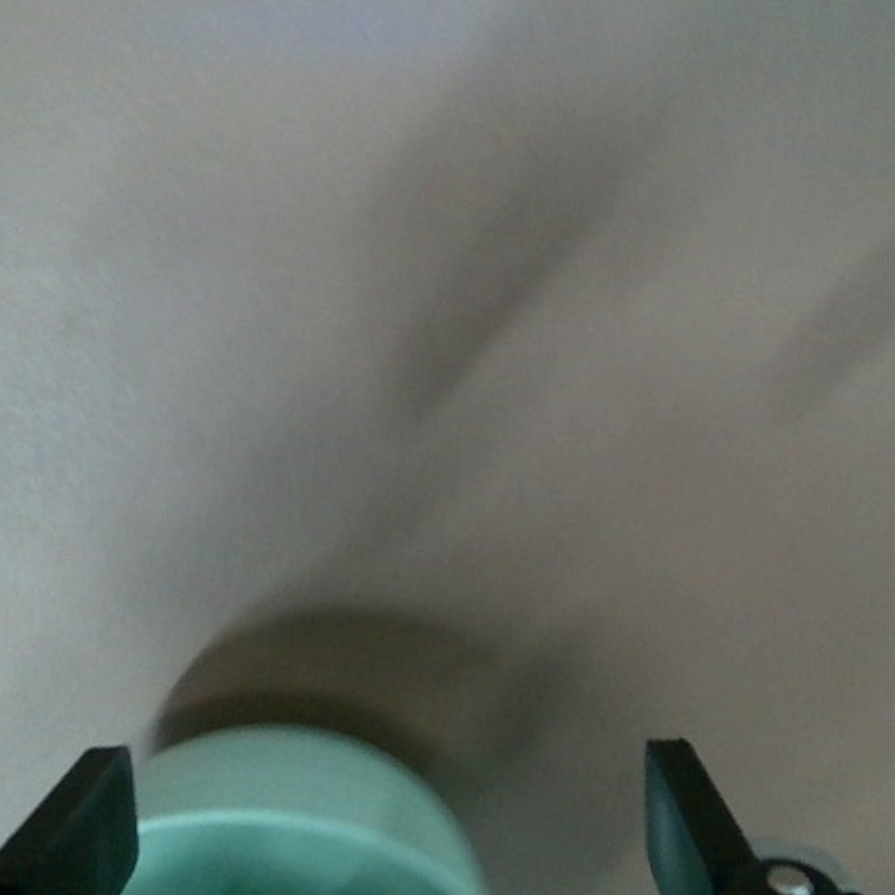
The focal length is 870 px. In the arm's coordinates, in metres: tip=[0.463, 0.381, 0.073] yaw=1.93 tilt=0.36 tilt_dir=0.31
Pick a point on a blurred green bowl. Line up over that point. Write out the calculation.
Blurred green bowl: at (290, 871)
Where the gripper would land: (413, 525)
Error right in the picture ≈ -0.036 m
Error up in the picture ≈ -0.095 m
Picture right, in the arm's axes = (cos(yaw), sin(yaw)) = (cos(1.93), sin(1.93)) = (-0.352, 0.936)
Picture up, in the arm's axes = (-sin(yaw), cos(yaw)) = (-0.936, -0.352)
Move = error right × picture right + error up × picture up = -0.036 × (-0.352, 0.936) + (-0.095) × (-0.936, -0.352) = (0.102, 0.000) m
Target = tip + move = (0.463, 0.381) + (0.102, 0.000) = (0.565, 0.381) m
Length of the move = √(0.102² + 0.000²) = 0.102 m
Lined up to begin with (within 0.02 m)? 0.102 ≥ 0.02, so no
